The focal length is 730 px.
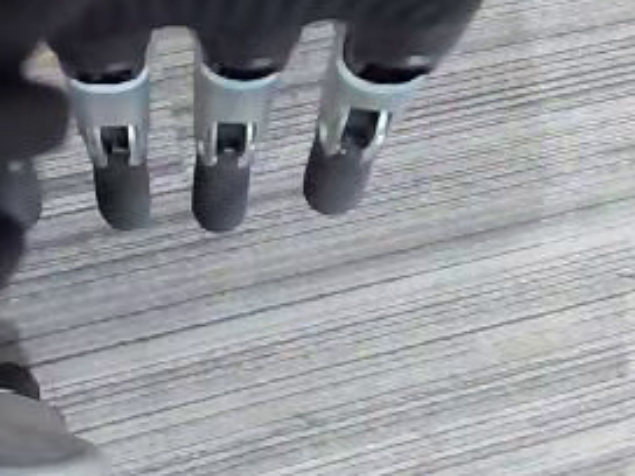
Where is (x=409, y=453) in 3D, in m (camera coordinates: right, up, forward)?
(0.077, -0.187, 0.666)

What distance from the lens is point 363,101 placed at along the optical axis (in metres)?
0.166

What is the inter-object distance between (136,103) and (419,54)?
0.242ft

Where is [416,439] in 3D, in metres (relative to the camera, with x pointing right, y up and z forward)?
(0.083, -0.175, 0.669)

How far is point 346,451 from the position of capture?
644 mm

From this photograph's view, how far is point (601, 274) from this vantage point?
2.437 feet

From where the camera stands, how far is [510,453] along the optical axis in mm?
704

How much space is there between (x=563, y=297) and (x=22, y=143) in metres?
0.696

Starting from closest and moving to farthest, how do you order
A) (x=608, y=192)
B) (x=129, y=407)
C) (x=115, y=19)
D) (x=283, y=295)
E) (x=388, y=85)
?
(x=115, y=19)
(x=388, y=85)
(x=129, y=407)
(x=283, y=295)
(x=608, y=192)

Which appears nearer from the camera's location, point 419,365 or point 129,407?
point 129,407

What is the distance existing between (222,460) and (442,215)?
28.1 centimetres

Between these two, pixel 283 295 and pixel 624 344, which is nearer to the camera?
pixel 283 295

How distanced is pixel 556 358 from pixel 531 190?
0.151m

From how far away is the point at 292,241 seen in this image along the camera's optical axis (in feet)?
2.056

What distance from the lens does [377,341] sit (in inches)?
25.83

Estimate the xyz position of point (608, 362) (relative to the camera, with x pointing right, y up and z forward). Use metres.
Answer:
(0.252, -0.115, 0.744)

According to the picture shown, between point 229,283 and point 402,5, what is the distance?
1.661 feet

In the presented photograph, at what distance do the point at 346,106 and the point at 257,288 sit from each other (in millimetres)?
452

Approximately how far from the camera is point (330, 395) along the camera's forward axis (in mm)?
639

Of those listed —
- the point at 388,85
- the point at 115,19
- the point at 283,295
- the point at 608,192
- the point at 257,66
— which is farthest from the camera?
the point at 608,192

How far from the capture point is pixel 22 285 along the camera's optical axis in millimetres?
539

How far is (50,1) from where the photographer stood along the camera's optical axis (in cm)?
7.0

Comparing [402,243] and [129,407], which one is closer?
[129,407]
